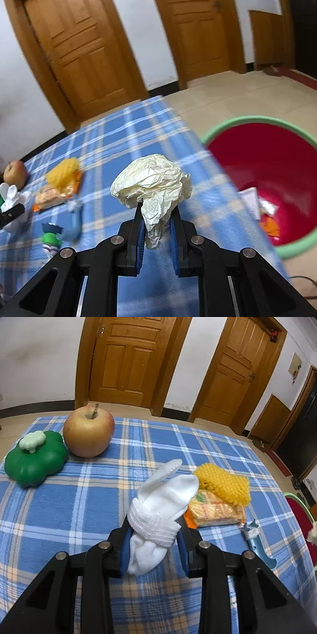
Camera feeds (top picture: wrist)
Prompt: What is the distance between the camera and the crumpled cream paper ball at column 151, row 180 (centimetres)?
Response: ~10.8cm

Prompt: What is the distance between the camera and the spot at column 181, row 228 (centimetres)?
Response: ~8.3cm

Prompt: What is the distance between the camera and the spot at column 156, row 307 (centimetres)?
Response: ~10.1cm

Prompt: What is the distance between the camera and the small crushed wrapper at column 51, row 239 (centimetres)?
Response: ~16.3cm

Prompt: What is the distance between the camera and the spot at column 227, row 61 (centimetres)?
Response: ~185.2cm

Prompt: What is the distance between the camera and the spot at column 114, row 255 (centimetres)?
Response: ~6.7cm

